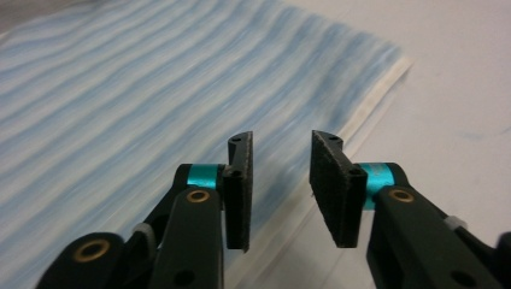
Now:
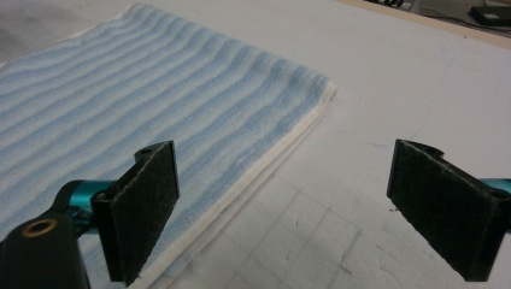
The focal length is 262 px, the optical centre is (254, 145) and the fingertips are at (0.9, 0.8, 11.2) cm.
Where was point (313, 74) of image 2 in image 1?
[380, 41]
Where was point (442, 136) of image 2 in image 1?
out of view
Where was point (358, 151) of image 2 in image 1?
[446, 143]
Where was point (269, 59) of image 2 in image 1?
[321, 22]
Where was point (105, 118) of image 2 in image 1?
[125, 103]
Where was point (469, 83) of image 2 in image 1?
out of view
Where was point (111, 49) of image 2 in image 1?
[127, 15]
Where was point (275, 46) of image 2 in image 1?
[324, 5]
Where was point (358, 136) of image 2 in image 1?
[443, 124]
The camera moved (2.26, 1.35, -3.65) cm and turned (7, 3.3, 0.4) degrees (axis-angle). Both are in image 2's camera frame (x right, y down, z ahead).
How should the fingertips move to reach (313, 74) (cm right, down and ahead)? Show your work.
Match in image 1: (380, 41)
Lens distortion: small
With the camera's turn undone = (380, 41) rotated by (-7, -3.3, -0.4) degrees = (357, 78)
Disparity in x = 357 - 313 = 44 px
Pixels from centre = 357 - 254 = 103 px
Depth = (focal length * move right - pixels from centre * move ahead) / disparity = (262 * 2.26 - 103 * (-3.65)) / 44 = (592.12 - (-375.95)) / 44 = 968.07 / 44 = 22.0 cm
Right of the camera = (x - centre x) * depth / focal length = (313 - 254) * 22.0 / 262 = 5.0 cm
Down from the camera = (y - centre y) * depth / focal length = (74 - 145) * 22.0 / 262 = -6.0 cm
Offset = (right, down, depth) - fingertips = (5.0, -6.0, 22.0) - (0.9, 0.8, 11.2) = (4.1, -6.8, 10.8) cm
If I closed now, would that point be between the fingertips? no
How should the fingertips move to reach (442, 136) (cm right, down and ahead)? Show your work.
Match in image 1: out of view, so can't triangulate
Estimated depth ~ 18.5 cm
Right of the camera = (x - centre x) * depth / focal length = (442 - 254) * 18.5 / 262 = 13.3 cm
Down from the camera = (y - centre y) * depth / focal length = (136 - 145) * 18.5 / 262 = -0.6 cm
Offset = (right, down, depth) - fingertips = (13.3, -0.6, 18.5) - (0.9, 0.8, 11.2) = (12.4, -1.4, 7.3) cm
If I closed now, would that point be between the fingertips? no
